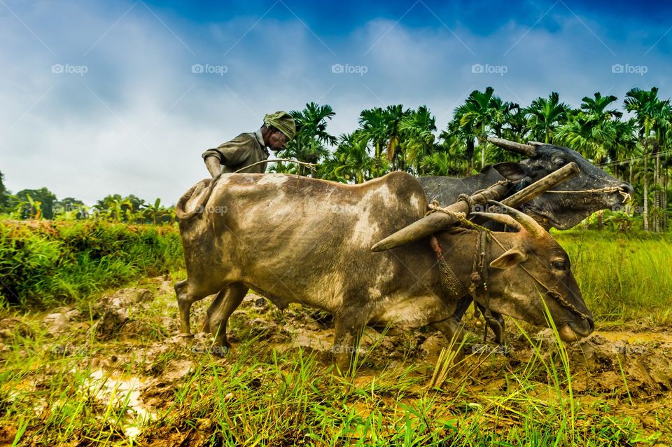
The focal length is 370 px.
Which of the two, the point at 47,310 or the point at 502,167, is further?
the point at 47,310

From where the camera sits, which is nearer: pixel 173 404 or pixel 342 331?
pixel 173 404

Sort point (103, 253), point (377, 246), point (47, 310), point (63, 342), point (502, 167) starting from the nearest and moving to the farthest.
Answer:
point (377, 246) → point (63, 342) → point (502, 167) → point (47, 310) → point (103, 253)

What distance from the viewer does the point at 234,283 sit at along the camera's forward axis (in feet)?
11.4

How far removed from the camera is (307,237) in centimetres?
295

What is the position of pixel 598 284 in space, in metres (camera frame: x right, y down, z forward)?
(3.84, 0.89, 5.48)

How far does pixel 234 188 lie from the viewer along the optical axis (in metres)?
3.27

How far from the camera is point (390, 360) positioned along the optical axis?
3525 millimetres

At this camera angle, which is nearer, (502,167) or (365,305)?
(365,305)

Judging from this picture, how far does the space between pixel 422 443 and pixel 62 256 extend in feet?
21.8

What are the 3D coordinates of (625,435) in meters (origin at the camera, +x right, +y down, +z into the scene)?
(1.55, 1.13, 2.00)

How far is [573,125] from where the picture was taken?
26016 millimetres

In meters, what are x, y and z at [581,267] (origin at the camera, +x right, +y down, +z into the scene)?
(3.90, 0.70, 5.93)

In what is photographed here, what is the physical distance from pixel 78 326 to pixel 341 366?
3468mm

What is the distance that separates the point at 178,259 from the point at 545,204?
7673mm

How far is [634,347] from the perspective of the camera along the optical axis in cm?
366

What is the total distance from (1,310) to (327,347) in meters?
4.24

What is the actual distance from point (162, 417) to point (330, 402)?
92 cm

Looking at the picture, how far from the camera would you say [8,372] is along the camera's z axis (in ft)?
8.16

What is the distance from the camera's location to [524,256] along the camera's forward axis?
270 cm

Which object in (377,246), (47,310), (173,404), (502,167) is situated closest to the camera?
(173,404)

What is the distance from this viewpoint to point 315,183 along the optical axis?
323 centimetres

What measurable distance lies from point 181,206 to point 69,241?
4628 mm
